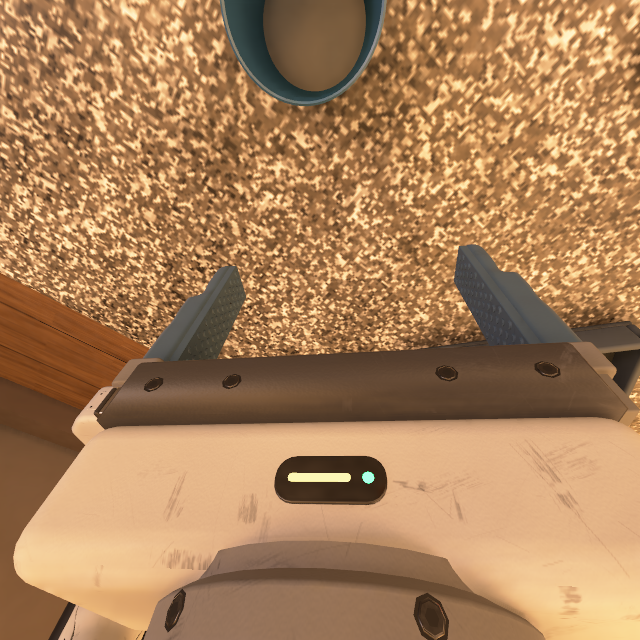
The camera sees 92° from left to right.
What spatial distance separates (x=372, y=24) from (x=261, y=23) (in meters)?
0.074

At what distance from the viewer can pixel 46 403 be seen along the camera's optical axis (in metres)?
2.195

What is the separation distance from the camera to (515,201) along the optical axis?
10.04 inches

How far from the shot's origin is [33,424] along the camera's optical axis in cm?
213.2

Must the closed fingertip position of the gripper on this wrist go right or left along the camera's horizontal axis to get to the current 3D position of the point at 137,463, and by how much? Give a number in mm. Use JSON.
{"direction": "left", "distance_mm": 48}

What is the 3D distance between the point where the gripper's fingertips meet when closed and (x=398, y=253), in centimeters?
14.6

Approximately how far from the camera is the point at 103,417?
0.072 metres

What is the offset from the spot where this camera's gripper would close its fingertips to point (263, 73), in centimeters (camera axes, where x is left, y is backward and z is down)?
(4.4, -1.2, -11.4)

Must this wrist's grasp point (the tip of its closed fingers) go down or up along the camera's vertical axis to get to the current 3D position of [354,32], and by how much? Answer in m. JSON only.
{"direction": "up", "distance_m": 0.155}

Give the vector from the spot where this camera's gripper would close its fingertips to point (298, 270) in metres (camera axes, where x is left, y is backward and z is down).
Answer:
(0.034, -0.145, -0.025)

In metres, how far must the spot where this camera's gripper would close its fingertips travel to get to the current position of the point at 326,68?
0.149

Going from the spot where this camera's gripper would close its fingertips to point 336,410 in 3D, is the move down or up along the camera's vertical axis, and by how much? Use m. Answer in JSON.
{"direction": "down", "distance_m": 0.043}

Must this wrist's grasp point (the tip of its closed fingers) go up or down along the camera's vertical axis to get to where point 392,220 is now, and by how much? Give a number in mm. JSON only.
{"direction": "up", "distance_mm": 63}

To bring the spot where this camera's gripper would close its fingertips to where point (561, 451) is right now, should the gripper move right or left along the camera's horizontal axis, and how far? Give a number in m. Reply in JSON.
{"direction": "right", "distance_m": 0.028}

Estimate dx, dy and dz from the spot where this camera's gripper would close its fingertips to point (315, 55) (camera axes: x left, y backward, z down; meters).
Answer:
(0.016, -0.040, -0.148)

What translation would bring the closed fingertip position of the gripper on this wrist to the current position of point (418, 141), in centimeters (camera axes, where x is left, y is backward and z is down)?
(-6.2, -7.3, -11.1)

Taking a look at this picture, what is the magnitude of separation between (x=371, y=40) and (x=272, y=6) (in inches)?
3.19

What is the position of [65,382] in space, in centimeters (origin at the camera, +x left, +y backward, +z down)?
(174.4, -212.0, 42.8)

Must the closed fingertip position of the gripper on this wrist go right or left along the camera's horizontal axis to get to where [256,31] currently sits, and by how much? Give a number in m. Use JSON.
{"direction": "left", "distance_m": 0.050}

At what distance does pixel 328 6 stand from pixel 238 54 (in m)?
0.082
